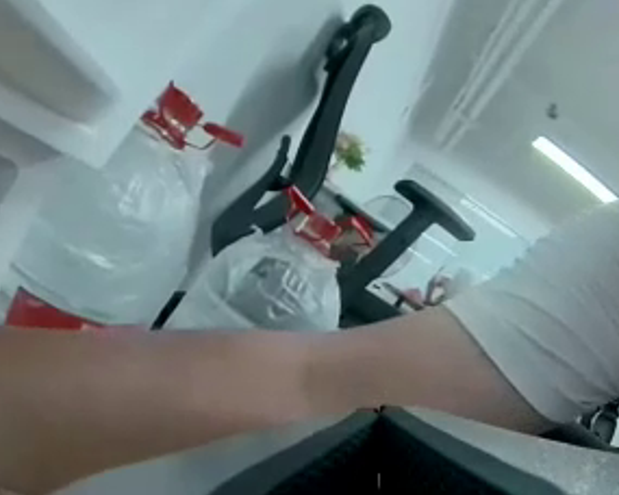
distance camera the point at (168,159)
The depth is 38.7 cm.
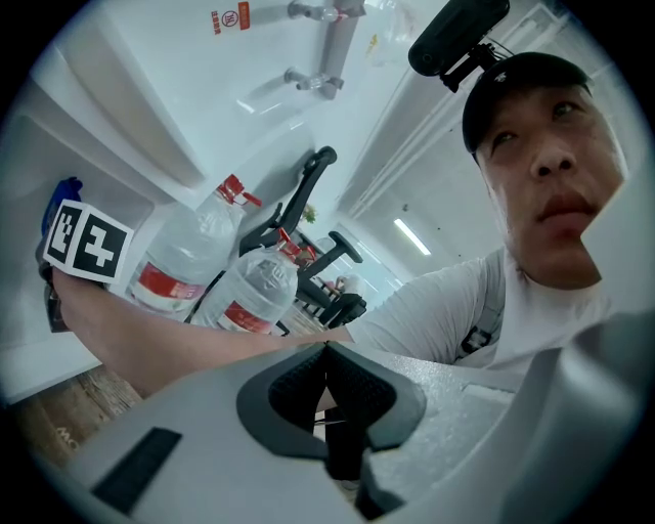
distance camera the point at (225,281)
The depth is 44.9 cm.
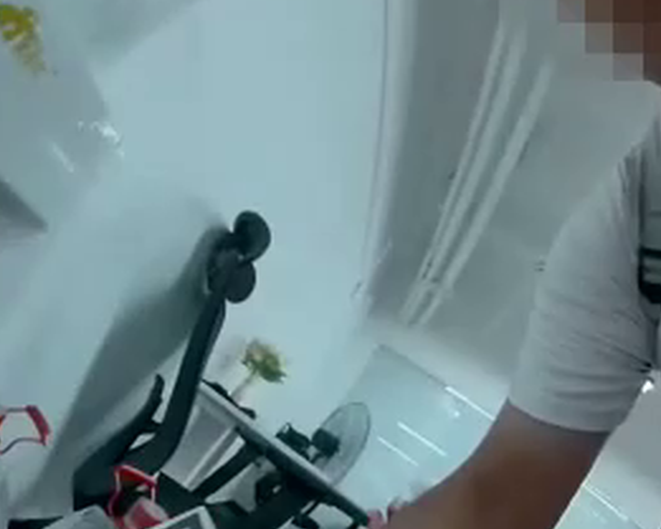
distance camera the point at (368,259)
The depth is 332.7 cm.
